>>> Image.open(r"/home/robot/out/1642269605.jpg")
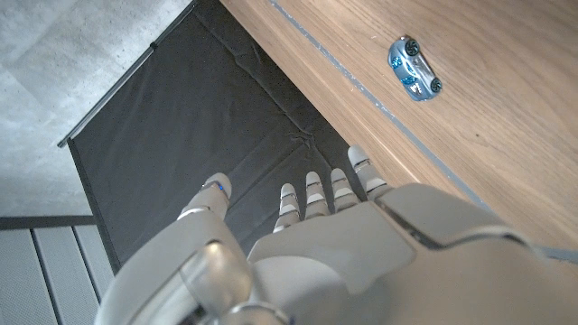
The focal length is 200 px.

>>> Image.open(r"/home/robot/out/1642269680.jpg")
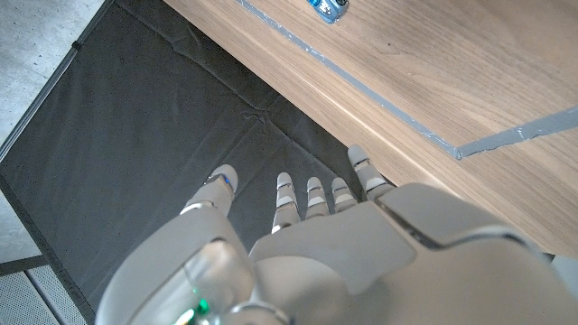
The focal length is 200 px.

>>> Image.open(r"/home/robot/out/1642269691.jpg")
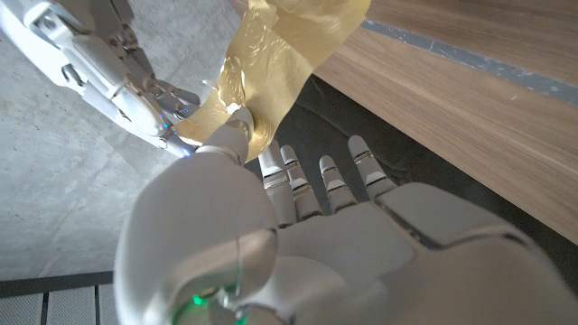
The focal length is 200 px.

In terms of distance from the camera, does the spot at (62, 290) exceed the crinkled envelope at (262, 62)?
Yes
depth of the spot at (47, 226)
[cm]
91.2
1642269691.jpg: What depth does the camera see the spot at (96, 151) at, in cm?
84.9
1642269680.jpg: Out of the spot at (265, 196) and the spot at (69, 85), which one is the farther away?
spot at (69, 85)
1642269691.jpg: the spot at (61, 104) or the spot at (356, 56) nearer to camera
spot at (356, 56)
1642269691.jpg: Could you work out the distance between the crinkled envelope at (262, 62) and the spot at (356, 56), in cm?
34.4
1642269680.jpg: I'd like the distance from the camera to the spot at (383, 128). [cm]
36.4
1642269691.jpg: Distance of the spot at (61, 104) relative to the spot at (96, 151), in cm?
20.0
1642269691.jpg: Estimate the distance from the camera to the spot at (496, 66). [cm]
20.7
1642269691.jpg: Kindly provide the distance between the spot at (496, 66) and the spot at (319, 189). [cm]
41.2
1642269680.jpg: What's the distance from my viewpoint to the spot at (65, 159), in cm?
72.2
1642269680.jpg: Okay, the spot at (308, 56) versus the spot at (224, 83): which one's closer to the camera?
spot at (308, 56)
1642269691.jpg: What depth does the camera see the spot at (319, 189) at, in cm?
57.1
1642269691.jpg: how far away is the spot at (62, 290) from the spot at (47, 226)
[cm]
39.4
